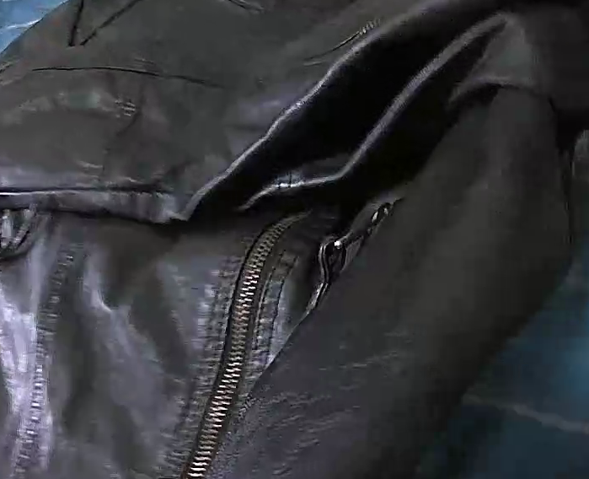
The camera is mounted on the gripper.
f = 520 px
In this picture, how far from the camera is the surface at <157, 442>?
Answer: I'd say 19.0 cm.
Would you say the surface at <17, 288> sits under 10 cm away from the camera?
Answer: no
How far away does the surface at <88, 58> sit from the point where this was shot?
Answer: About 31.8 cm.
